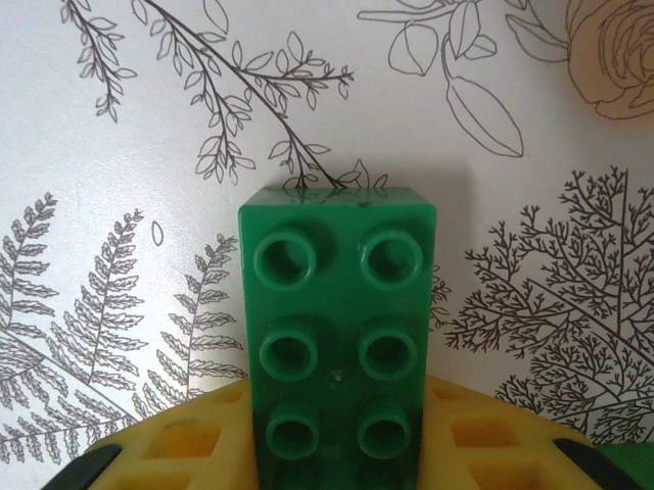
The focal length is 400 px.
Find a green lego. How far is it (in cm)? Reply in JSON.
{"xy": [337, 260], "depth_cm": 6.7}
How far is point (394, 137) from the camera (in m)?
0.078
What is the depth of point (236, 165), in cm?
8.0
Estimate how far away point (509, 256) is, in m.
0.085
